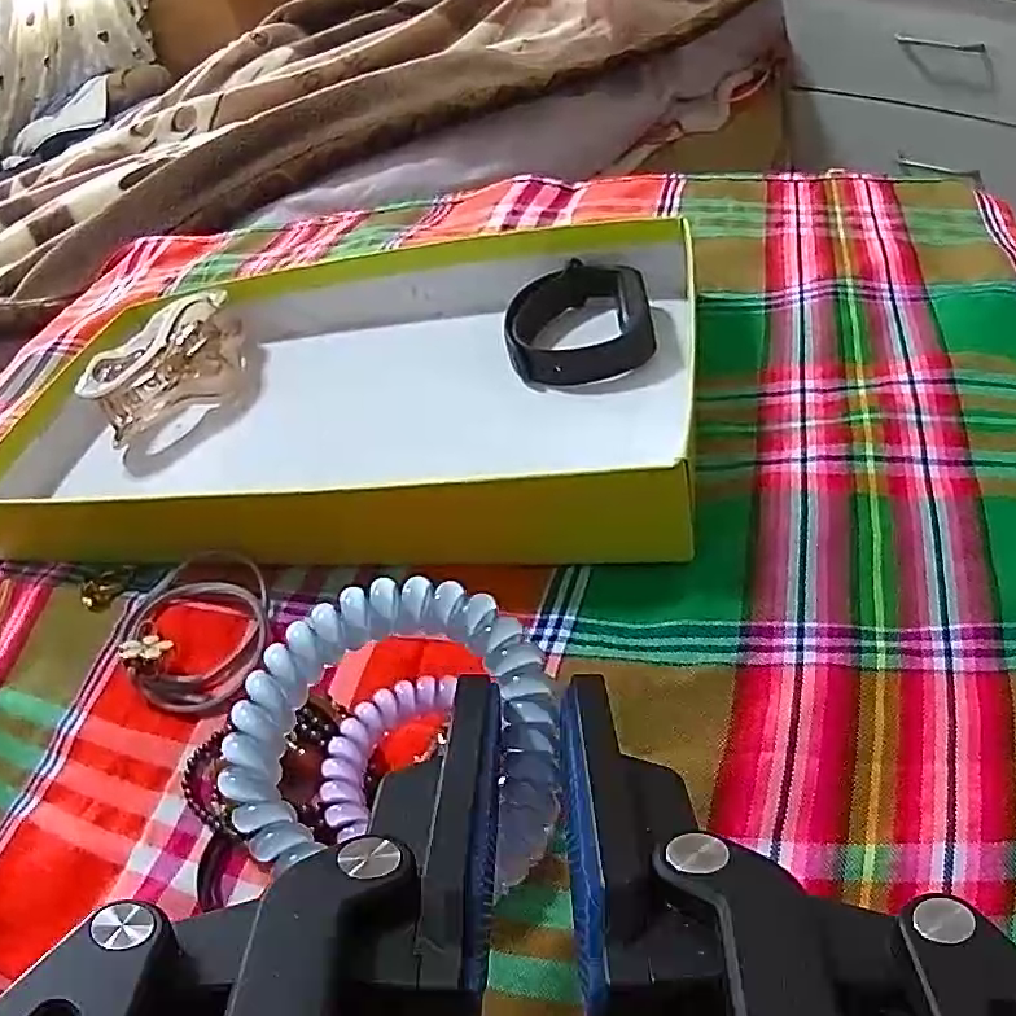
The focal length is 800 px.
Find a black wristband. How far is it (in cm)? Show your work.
Location: (581, 283)
Endpoints: (506, 336), (649, 307)
Size in the image = √((649 - 506)² + (336 - 307)²) = 146 px
True size ≈ 5.4 cm
Distance = focal length × true size / size in the image = 800 × 5.4 / 146 = 29.6 cm
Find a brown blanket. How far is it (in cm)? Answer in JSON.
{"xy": [329, 113], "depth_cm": 66.0}
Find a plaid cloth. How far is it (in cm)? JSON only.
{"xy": [927, 657], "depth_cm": 16.9}
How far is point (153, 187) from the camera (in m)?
0.607
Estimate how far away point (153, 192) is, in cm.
60.6
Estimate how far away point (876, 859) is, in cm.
13.9
